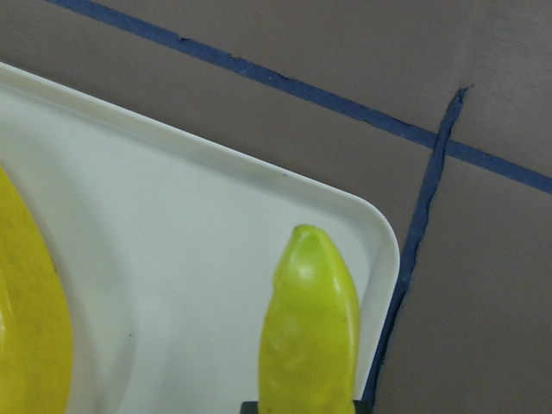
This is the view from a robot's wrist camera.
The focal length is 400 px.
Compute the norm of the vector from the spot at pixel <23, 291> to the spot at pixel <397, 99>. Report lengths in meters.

0.221 m

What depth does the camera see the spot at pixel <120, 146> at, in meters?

0.221 m

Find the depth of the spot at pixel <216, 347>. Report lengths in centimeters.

21.0 cm

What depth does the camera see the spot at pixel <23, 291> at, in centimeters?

17.9 cm

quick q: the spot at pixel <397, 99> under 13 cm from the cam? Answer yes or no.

no

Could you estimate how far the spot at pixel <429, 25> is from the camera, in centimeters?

24.9 cm

